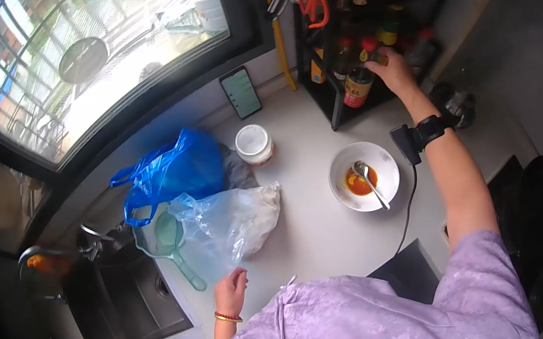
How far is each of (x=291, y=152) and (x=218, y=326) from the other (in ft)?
1.583

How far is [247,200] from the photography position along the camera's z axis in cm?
55.7

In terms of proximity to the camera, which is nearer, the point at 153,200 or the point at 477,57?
the point at 153,200

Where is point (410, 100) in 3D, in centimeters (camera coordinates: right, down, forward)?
(21.9, -11.2, 32.5)

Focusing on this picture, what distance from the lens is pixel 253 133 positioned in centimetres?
61.3

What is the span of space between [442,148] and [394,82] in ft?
0.463

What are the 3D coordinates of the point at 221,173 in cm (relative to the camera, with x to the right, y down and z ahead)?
(-12.9, 1.0, 60.7)

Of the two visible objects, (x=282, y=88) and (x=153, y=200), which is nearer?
(x=153, y=200)

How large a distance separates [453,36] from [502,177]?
46.0 cm

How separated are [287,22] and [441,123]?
1.309 ft

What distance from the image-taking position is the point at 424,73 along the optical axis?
585 millimetres

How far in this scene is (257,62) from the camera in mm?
590

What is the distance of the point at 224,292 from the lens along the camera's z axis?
0.444 m

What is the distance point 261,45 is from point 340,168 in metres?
0.375

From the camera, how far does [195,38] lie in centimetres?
59.4

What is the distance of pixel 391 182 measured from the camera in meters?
0.561

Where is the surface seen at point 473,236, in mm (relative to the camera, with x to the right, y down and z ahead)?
(224, 82, 193)

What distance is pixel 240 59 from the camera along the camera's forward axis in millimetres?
558

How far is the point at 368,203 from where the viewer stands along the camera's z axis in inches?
21.13

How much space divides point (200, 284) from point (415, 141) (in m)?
0.559

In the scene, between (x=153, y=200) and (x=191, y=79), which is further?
(x=191, y=79)
